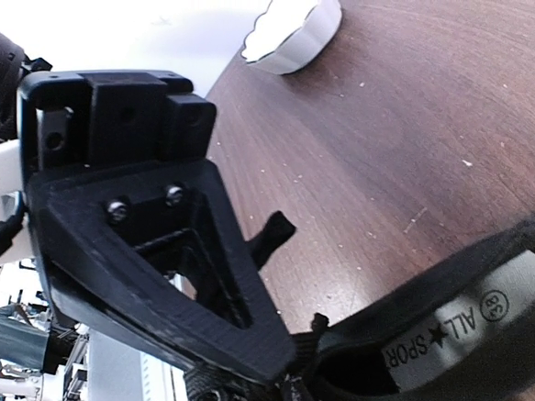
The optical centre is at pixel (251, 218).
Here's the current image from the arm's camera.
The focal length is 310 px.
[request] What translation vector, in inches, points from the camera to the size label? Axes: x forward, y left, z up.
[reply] [4.5, -3.0, -2.3]
